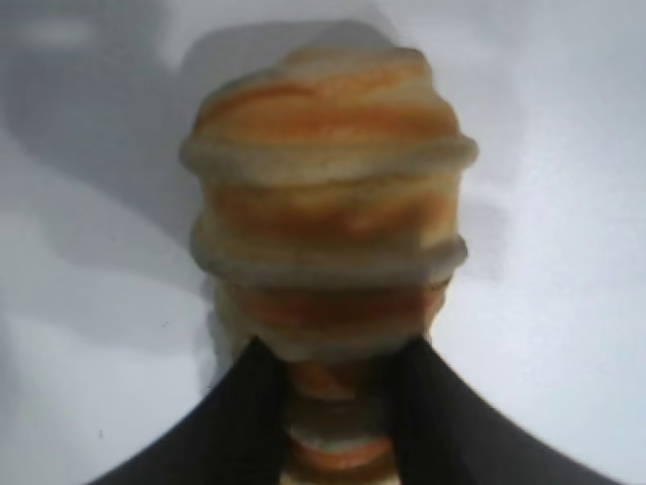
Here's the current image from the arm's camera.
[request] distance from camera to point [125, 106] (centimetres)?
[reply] Roughly 15.9 centimetres.
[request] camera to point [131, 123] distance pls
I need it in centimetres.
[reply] Roughly 16.1 centimetres from the viewpoint.
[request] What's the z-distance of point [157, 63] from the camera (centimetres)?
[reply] 15.5 centimetres from the camera.
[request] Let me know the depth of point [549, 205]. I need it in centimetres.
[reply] Roughly 16.5 centimetres from the viewpoint.
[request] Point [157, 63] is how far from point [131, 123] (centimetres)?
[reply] 2.0 centimetres or so.
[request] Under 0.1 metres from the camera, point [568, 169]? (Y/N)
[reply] N
